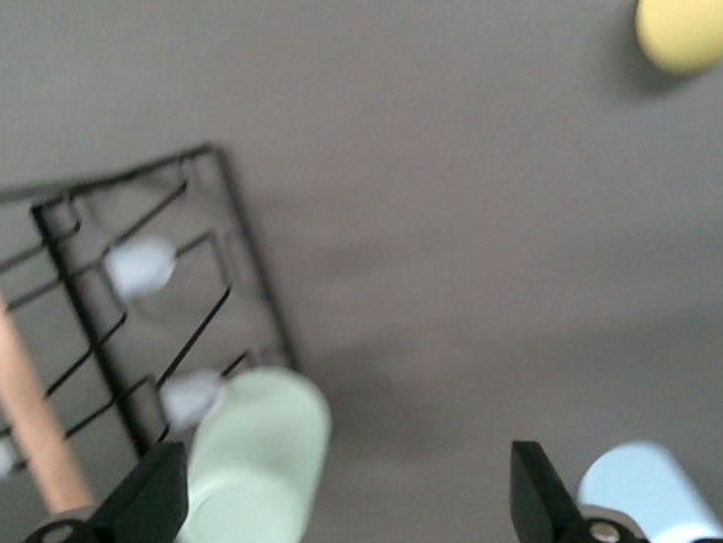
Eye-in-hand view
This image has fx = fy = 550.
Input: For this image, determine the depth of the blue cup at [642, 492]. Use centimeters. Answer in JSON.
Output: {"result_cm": 38.2}
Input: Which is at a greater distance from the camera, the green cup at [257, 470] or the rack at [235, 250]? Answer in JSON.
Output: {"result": "rack"}
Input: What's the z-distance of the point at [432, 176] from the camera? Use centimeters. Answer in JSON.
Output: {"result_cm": 37.4}
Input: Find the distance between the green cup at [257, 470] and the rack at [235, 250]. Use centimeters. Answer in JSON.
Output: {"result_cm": 17.9}
